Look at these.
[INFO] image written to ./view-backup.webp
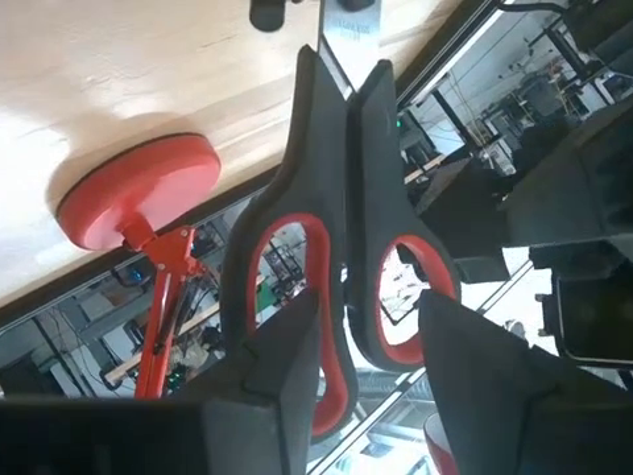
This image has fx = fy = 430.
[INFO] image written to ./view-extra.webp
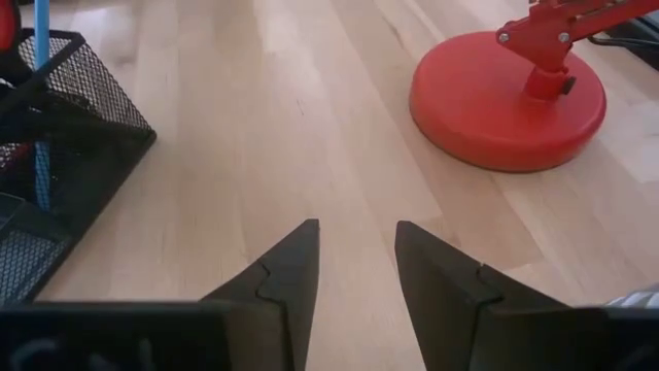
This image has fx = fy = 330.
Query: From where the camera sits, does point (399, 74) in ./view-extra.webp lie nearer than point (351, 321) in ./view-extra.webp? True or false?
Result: false
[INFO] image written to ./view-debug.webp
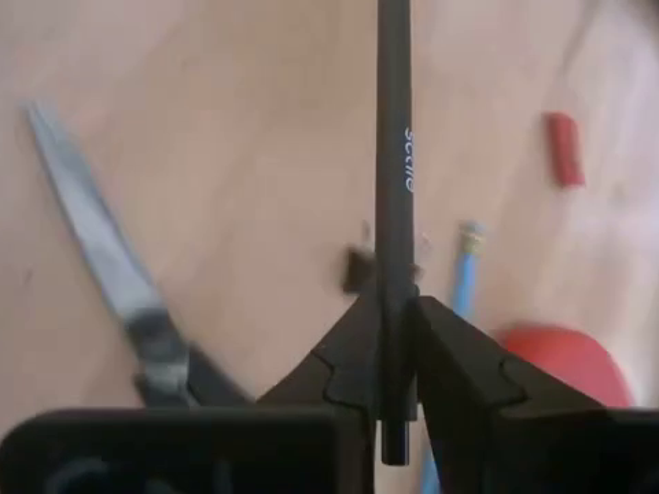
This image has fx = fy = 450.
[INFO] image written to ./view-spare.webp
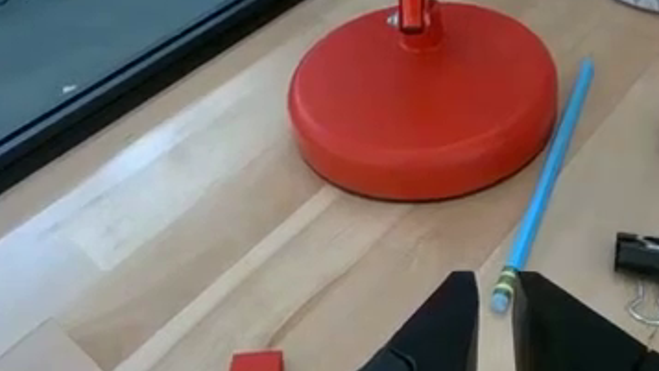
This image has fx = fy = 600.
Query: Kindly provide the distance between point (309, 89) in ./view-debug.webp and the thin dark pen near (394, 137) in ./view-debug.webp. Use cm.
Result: Around 9.4 cm, point to point.
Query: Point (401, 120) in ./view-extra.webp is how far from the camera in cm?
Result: About 27.8 cm from the camera.
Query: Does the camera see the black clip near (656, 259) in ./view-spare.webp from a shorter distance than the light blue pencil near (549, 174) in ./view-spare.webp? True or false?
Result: true
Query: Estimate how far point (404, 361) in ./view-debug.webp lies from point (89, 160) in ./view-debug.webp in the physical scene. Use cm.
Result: ~12.5 cm
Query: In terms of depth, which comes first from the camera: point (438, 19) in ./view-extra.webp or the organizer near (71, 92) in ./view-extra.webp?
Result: The nearer one is the organizer near (71, 92) in ./view-extra.webp.
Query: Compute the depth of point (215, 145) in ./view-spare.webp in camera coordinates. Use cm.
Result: I'd say 34.1 cm.
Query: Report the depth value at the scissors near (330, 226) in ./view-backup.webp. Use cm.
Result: Roughly 11.2 cm from the viewpoint.
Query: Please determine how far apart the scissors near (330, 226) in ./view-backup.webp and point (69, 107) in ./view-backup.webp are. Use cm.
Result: About 21.0 cm apart.
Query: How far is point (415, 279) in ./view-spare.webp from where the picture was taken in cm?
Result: Roughly 25.4 cm.
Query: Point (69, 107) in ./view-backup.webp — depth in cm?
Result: About 24.5 cm.
